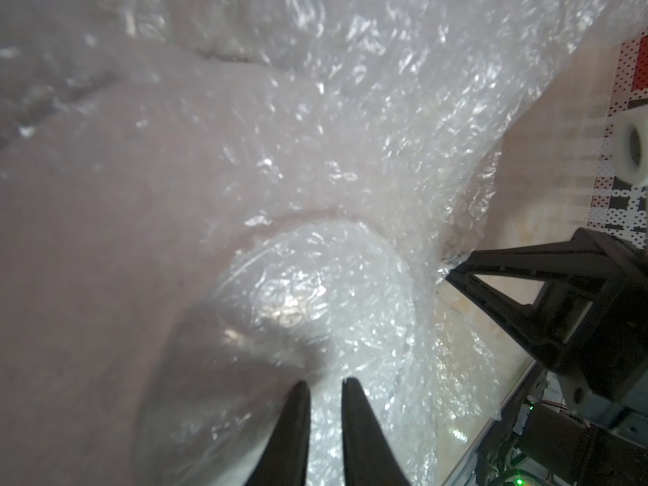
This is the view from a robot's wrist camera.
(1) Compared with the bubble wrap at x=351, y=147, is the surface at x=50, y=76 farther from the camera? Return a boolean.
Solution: False
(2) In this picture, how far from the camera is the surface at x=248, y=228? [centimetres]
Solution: 8.2 centimetres
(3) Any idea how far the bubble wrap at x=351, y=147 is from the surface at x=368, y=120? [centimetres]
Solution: 1.2 centimetres
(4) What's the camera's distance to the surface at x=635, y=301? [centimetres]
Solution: 13.6 centimetres
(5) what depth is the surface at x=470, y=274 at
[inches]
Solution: 7.2 inches
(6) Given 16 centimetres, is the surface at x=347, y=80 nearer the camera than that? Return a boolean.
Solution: True
